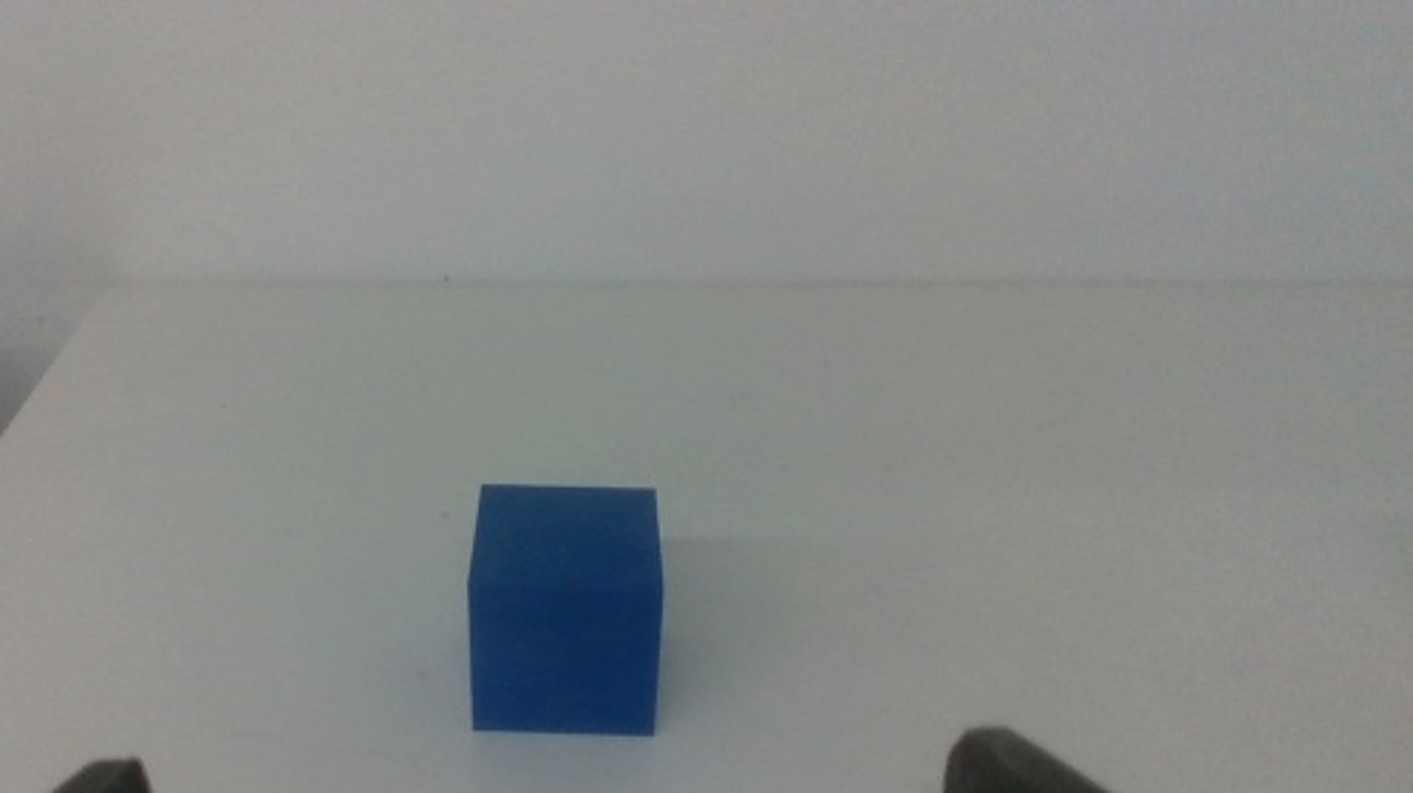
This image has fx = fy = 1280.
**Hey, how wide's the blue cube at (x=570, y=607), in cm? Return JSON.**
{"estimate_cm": 4.9}

